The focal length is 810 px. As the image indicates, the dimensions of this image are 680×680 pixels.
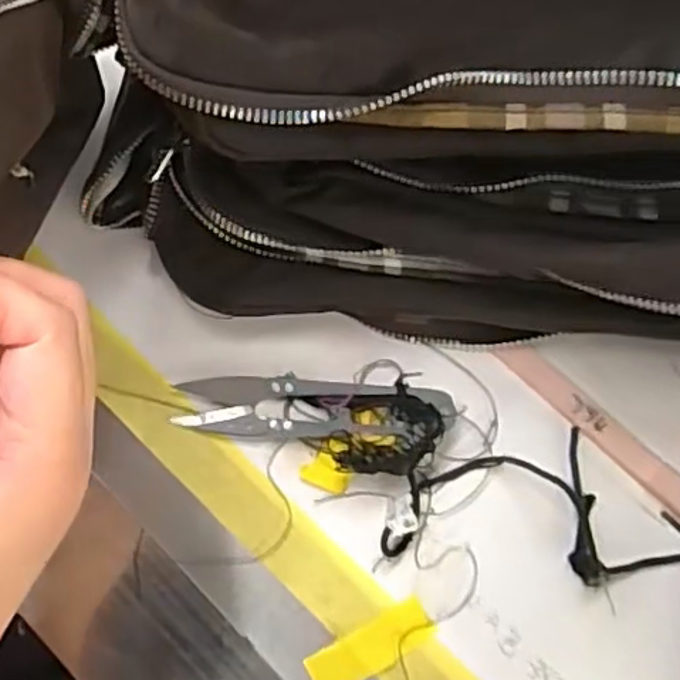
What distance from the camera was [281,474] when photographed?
30.6cm

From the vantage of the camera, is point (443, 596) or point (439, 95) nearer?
point (439, 95)

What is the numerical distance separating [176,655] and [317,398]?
0.107 m

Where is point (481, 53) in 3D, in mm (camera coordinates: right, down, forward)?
(41, -88, 256)

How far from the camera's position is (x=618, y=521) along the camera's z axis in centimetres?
32.0

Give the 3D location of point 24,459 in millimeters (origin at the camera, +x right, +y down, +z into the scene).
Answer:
(-74, 28, 179)

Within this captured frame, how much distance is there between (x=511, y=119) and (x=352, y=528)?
0.153 metres

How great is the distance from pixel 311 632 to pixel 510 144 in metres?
0.184

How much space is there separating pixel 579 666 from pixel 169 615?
0.145m

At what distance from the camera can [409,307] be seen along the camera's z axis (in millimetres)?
307

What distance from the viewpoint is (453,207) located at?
293mm

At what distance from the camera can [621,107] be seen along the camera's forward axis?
0.851 ft

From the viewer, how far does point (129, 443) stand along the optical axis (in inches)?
11.82

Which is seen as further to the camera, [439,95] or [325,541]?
[325,541]

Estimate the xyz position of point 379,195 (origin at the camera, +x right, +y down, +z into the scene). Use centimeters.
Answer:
(1.2, -5.1, 29.0)

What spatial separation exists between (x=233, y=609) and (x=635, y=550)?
5.77 inches

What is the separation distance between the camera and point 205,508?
0.299 metres

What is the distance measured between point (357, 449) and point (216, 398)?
0.057m

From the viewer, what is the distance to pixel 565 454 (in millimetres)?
325

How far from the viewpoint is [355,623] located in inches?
11.64

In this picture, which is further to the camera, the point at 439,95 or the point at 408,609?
the point at 408,609
